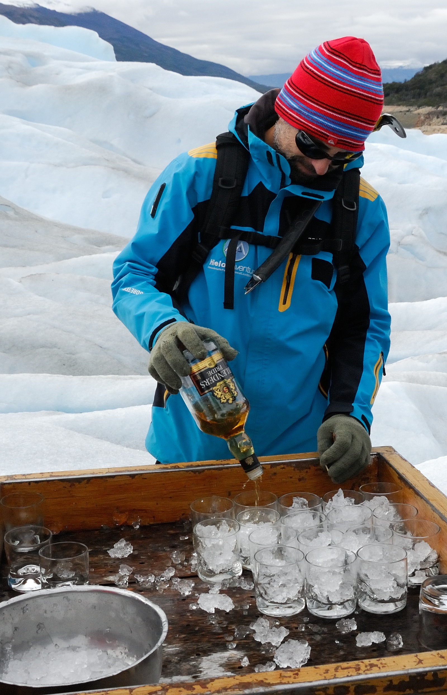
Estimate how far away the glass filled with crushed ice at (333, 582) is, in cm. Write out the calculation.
Edges: (330, 545), (330, 618)
Real size ≈ 14.6 cm
Size in pixels = 618 − 545 = 73 px
Focal length ≈ 690 px
Distance from the camera = focal length × real size / size in pixels = 690 × 14.6 / 73 = 138.0 cm
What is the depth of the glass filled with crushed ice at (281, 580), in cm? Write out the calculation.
Edges: (278, 544), (278, 616)
Real size ≈ 14.7 cm
Size in pixels = 616 − 544 = 72 px
Distance from the camera = focal length × real size / size in pixels = 690 × 14.7 / 72 = 140.9 cm
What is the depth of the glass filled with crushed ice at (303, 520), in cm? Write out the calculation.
Edges: (280, 523), (325, 517)
Real size ≈ 10.8 cm
Size in pixels = √((325 − 280)² + (523 − 517)²) = 45 px
Distance from the camera = focal length × real size / size in pixels = 690 × 10.8 / 45 = 165.6 cm
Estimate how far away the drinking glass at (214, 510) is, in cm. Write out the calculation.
Edges: (191, 514), (234, 504)
Real size ≈ 10.8 cm
Size in pixels = √((234 − 191)² + (514 − 504)²) = 44 px
Distance from the camera = focal length × real size / size in pixels = 690 × 10.8 / 44 = 169.4 cm
